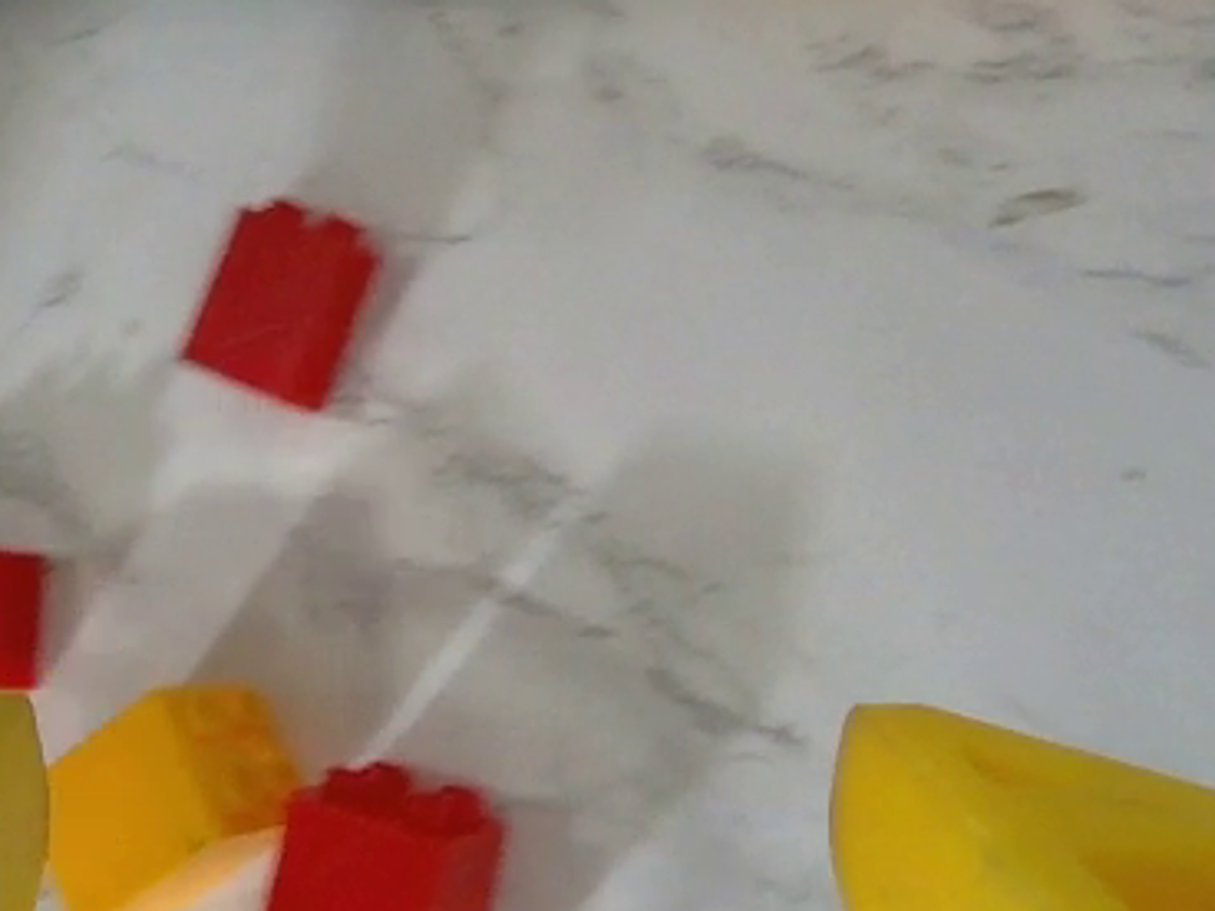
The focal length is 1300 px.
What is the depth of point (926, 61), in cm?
25.2
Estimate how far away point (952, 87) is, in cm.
24.9
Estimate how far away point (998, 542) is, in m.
0.225
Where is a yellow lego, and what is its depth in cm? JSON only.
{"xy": [179, 790], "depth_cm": 24.3}
